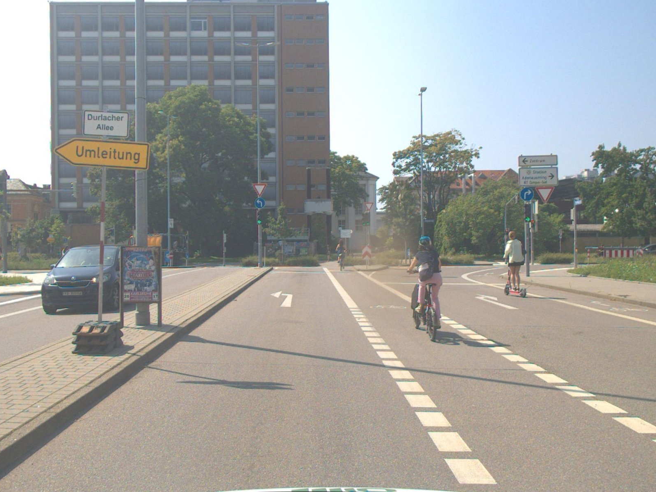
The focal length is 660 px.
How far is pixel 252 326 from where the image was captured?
11.9m

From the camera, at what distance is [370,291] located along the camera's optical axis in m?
20.9

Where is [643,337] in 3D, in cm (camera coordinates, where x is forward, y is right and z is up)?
(1144, 538, -148)

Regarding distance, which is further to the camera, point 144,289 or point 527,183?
point 527,183

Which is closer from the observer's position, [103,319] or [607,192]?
[103,319]

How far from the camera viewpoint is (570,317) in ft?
46.9

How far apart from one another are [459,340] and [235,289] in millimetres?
9782

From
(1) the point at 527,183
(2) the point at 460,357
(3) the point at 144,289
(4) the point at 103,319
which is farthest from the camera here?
(1) the point at 527,183

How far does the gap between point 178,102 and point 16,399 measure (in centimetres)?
7309

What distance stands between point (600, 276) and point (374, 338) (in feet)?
62.9

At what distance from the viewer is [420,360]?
8972 millimetres

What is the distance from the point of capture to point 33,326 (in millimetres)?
11923

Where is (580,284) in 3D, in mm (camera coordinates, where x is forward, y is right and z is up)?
(23427, 8813, -1296)

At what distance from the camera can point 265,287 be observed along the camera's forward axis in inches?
868

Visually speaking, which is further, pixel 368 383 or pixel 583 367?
pixel 583 367

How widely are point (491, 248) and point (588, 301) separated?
2085 inches

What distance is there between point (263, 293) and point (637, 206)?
5806cm

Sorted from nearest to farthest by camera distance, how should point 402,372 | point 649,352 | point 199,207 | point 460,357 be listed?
point 402,372
point 460,357
point 649,352
point 199,207

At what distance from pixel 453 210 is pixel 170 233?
96.6ft

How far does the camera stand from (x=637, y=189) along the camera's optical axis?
67.2 m

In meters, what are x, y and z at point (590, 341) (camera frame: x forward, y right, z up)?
(10.83, 4.24, -1.48)

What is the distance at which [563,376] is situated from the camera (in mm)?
8008

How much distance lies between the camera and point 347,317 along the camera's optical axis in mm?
13840
